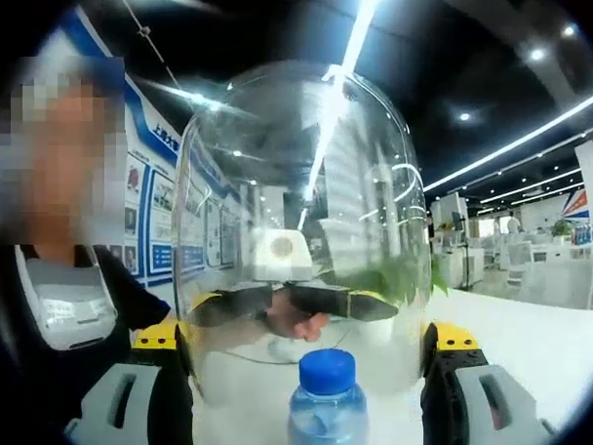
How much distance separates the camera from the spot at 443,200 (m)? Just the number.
3.748
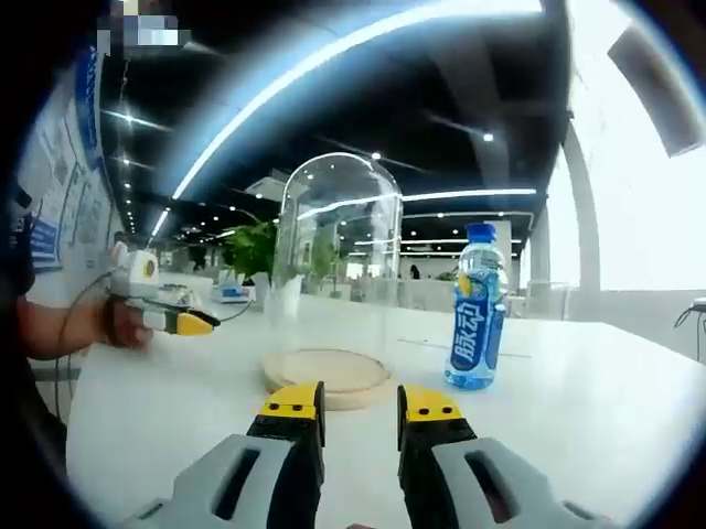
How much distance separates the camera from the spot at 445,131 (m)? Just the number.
2.555
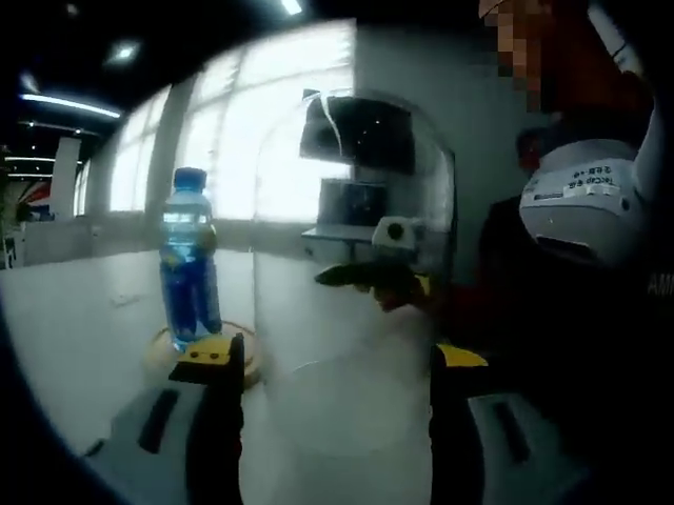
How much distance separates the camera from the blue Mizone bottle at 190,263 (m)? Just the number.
0.182
